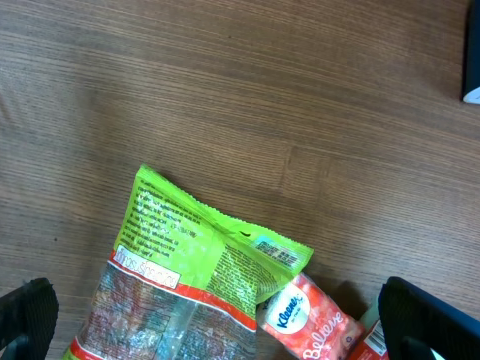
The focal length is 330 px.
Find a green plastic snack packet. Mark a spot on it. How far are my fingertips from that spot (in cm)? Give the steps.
Where the fingertips would meet: pixel (216, 295), depth ≈ 9.5 cm
Green plastic snack packet: pixel (200, 264), depth ≈ 22.2 cm
Ahead = object depth - fingertip depth = 22.2 - 9.5 = 12.7 cm
Right of the fingertips ≈ -1.2 cm
Down from the fingertips ≈ 2.4 cm
Straight-line distance = √(ahead² + right² + down²) = √(12.7² + (-1.2)² + 2.4²) = 13.0 cm
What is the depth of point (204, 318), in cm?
22.9
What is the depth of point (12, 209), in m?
0.241
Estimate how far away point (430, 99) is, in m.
0.299
